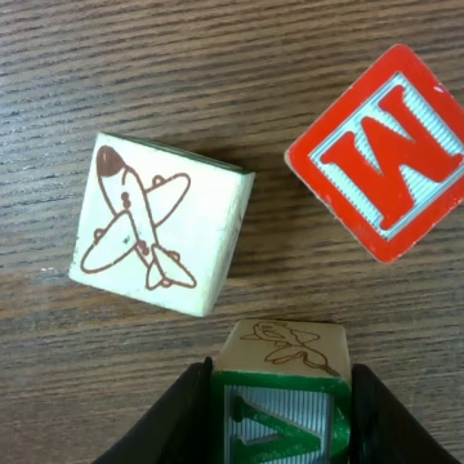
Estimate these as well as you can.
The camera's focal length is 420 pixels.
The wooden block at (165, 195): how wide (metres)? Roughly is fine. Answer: 0.03 metres
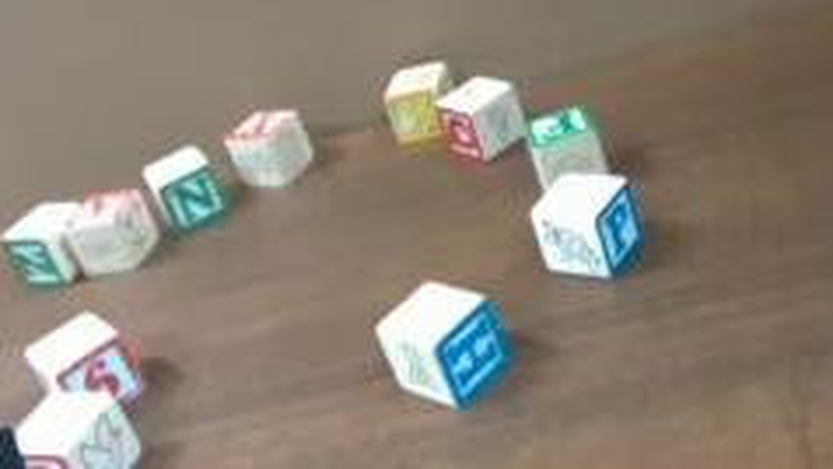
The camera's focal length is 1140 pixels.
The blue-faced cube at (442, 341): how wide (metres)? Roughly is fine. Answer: 0.04 metres
